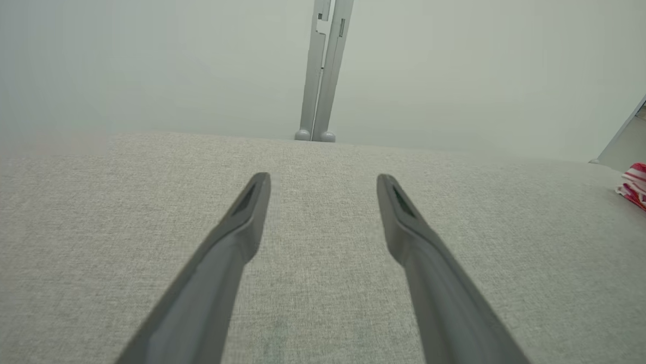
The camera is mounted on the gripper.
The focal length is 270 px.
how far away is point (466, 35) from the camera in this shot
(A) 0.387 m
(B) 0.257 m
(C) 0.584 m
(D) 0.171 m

C

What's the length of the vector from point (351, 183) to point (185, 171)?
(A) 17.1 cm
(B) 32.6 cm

A

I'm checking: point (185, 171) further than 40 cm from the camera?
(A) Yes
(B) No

B

